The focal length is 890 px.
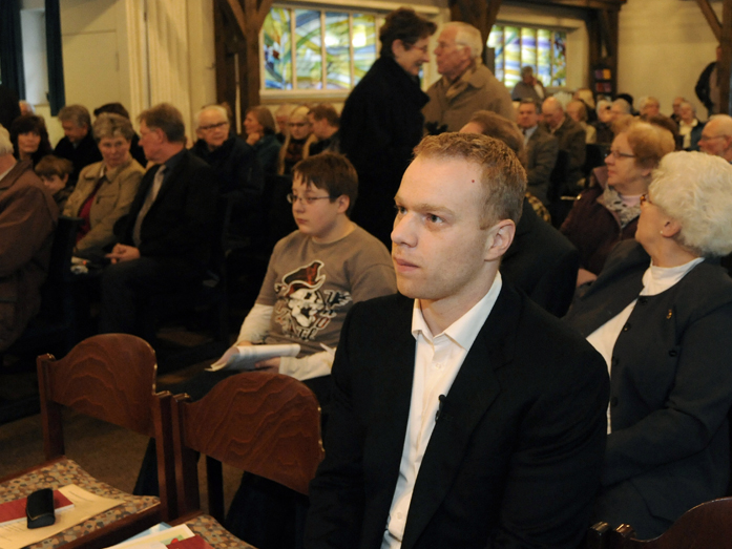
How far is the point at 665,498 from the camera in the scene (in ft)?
6.50

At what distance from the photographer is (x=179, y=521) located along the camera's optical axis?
83.5 inches

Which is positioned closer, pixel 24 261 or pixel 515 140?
pixel 515 140

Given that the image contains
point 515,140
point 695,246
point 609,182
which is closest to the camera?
point 695,246

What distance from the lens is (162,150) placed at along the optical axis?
4.72 meters

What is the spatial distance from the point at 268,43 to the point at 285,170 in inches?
115

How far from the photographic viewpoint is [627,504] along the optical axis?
6.48ft

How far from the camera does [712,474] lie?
2045 millimetres

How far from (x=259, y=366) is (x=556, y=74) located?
1358cm

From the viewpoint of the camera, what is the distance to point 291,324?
9.63 ft

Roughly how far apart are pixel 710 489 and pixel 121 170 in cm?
403

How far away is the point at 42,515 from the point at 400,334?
1038mm

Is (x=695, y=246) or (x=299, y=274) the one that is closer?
(x=695, y=246)

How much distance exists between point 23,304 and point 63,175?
201 centimetres

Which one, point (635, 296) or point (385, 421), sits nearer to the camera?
point (385, 421)

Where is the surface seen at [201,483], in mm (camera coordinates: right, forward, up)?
(-641, 3480, -813)

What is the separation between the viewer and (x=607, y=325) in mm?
2338

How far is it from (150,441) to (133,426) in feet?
1.01

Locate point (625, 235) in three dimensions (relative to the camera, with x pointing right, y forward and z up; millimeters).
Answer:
(984, 3378, 148)

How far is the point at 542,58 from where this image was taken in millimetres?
14913

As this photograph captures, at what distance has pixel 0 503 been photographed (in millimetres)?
2214

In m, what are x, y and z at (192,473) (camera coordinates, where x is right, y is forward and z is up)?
(-0.42, 2.19, -0.49)

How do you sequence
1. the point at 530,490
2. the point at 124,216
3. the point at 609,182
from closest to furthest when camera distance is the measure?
the point at 530,490 < the point at 609,182 < the point at 124,216
